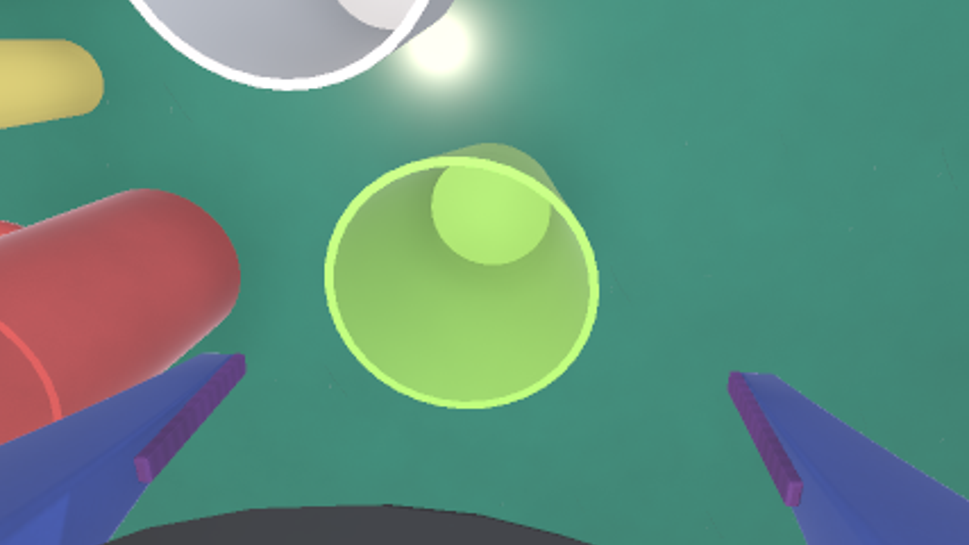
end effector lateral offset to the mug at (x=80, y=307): left by 154mm
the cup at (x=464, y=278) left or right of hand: left
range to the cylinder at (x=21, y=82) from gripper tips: 238mm
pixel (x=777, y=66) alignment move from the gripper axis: right by 117mm, up by 53mm
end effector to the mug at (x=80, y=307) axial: 75mm
